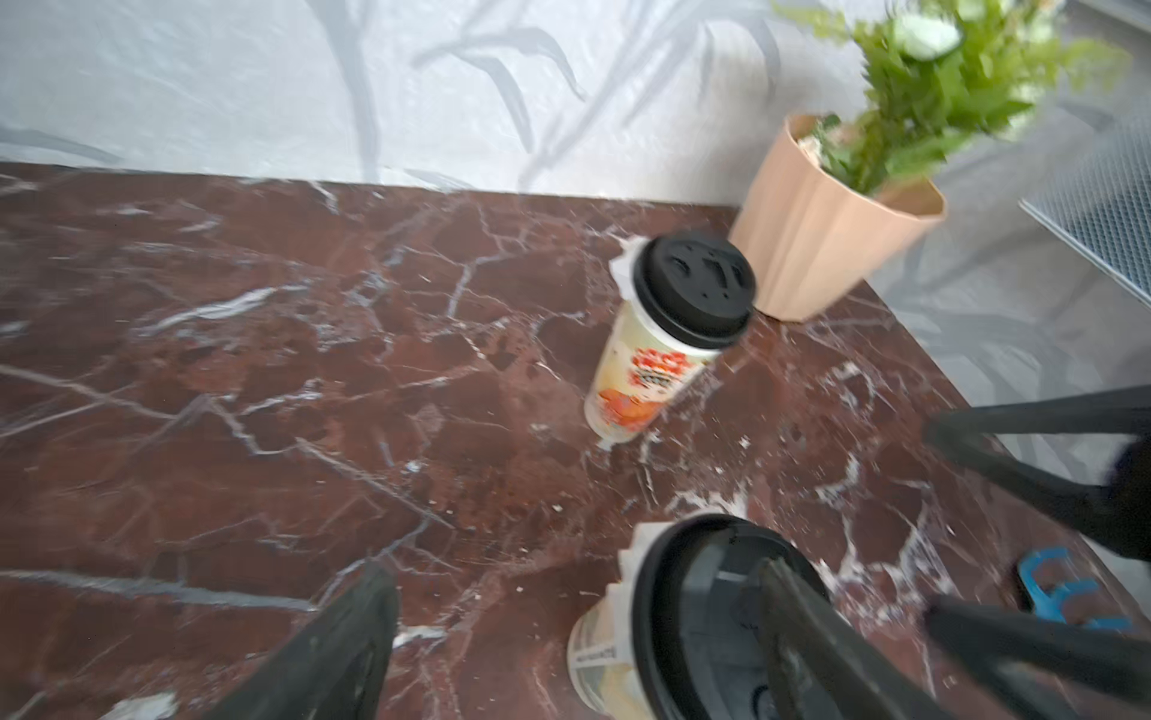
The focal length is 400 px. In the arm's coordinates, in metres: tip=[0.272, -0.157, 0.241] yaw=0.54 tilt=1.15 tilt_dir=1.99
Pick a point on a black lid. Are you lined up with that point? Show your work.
Black lid: at (693, 273)
Going straight down, the gripper lands at: (481, 659)
Offset right in the image ≈ 0.094 m
Offset up in the image ≈ 0.185 m
Image right, in the arm's axes = (cos(yaw), sin(yaw)) = (cos(0.54), sin(0.54)) = (0.858, 0.514)
Image up, in the arm's axes = (-sin(yaw), cos(yaw)) = (-0.514, 0.858)
Move = offset right × image right + offset up × image up = 0.094 × (0.858, 0.514) + 0.185 × (-0.514, 0.858) = (-0.014, 0.207) m
New position = tip + move = (0.272, -0.157) + (-0.014, 0.207) = (0.258, 0.050) m
Length of the move = √((-0.014)² + 0.207²) = 0.207 m
Lined up (within 0.02 m)? 0.207 ≥ 0.02, so no
